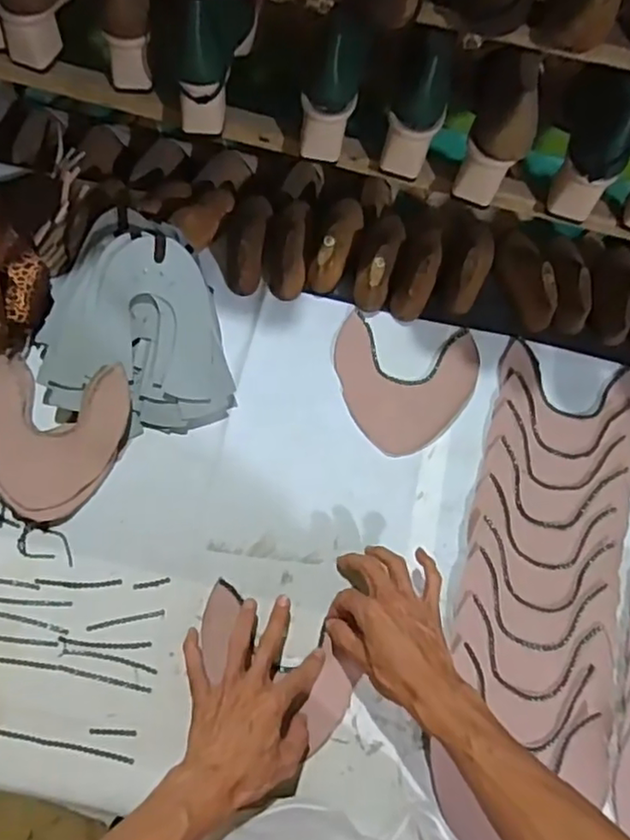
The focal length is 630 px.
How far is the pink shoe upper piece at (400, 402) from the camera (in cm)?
72.8
